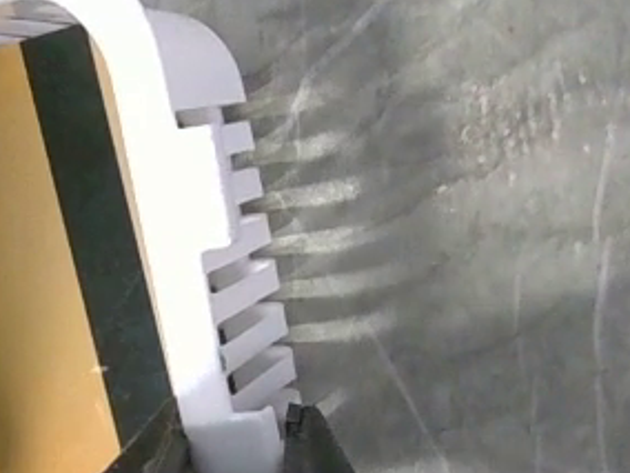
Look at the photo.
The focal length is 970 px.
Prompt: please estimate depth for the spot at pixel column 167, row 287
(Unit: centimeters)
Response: Roughly 11.9 cm.

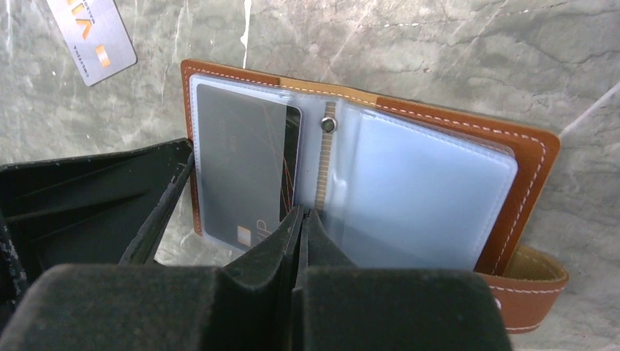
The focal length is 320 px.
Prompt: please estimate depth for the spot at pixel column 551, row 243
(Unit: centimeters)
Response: Roughly 11.5 cm.

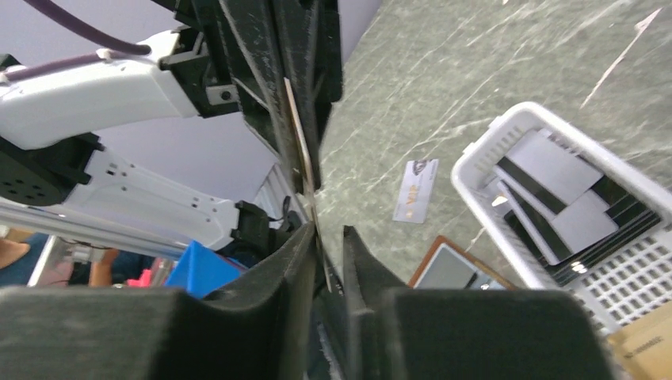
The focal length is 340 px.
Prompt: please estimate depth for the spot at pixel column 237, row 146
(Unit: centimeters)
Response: Roughly 78.4 cm.

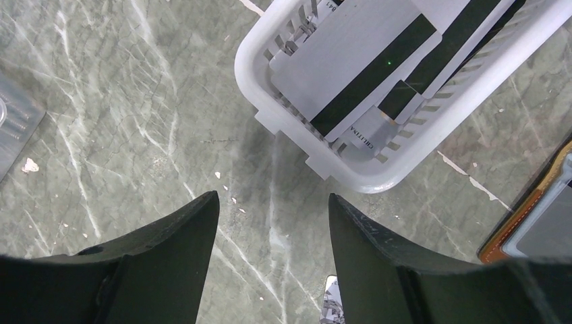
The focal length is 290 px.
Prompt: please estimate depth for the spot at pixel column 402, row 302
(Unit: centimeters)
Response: Roughly 5.6 cm.

